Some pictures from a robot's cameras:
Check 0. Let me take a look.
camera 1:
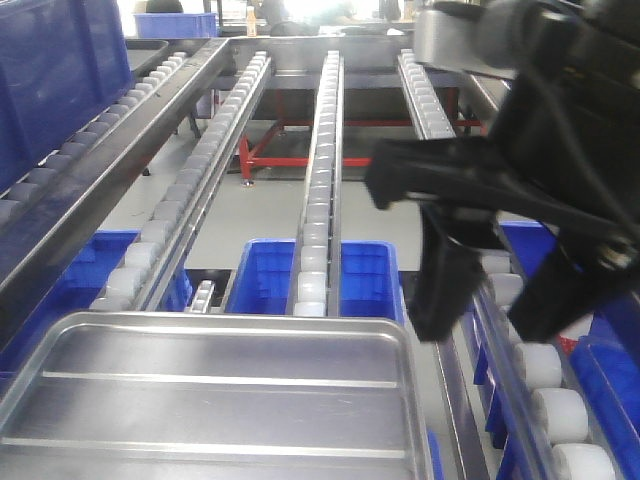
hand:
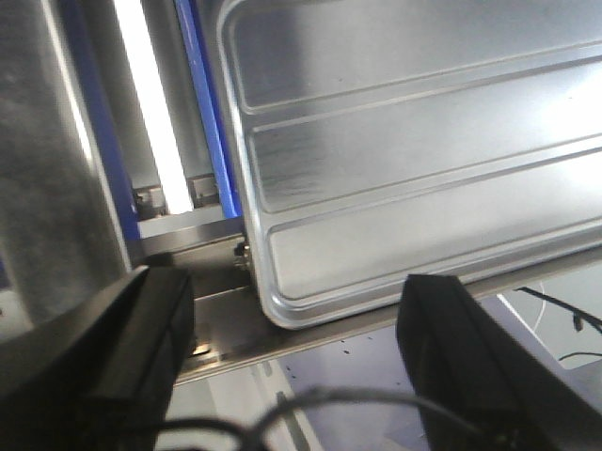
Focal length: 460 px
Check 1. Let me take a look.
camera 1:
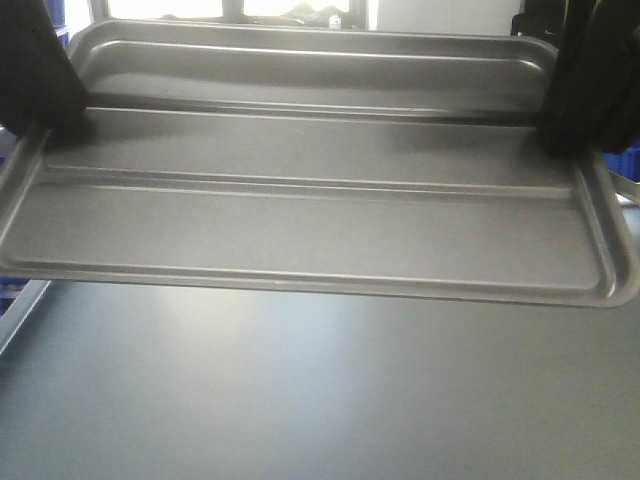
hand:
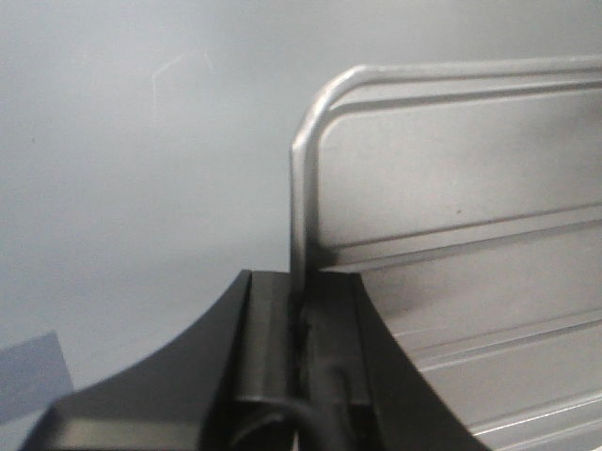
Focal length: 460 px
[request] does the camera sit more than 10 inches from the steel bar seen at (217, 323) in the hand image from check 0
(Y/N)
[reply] N
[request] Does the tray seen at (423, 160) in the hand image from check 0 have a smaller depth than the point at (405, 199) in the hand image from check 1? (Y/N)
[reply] N
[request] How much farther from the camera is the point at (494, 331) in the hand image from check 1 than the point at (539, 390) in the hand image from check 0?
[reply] 3.4 inches
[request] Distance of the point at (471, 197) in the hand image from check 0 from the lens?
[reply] about 8.1 inches
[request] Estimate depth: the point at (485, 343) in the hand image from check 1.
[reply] about 6.4 inches
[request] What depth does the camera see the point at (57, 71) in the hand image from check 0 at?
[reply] about 5.5 inches
